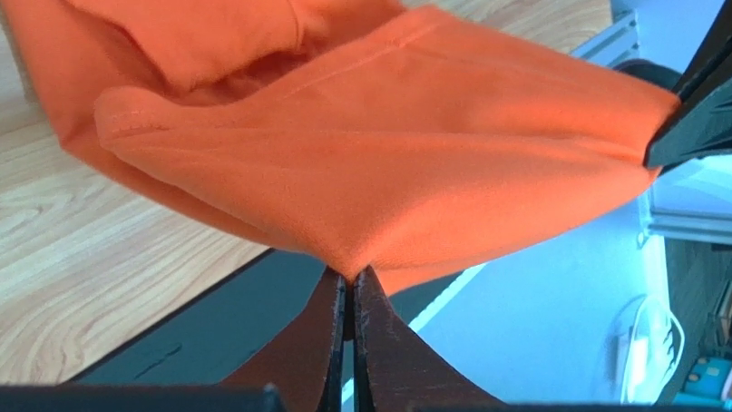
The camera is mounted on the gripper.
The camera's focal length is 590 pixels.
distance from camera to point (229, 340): 34 centimetres.
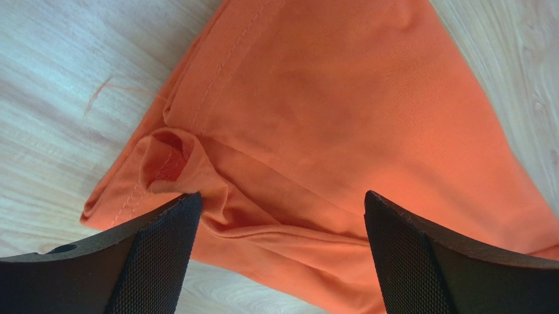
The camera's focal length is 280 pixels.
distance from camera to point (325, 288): 24 centimetres.
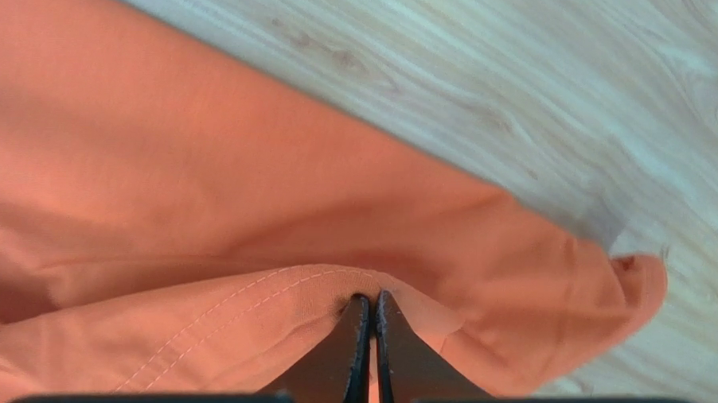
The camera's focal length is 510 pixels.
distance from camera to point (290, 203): 21 centimetres.
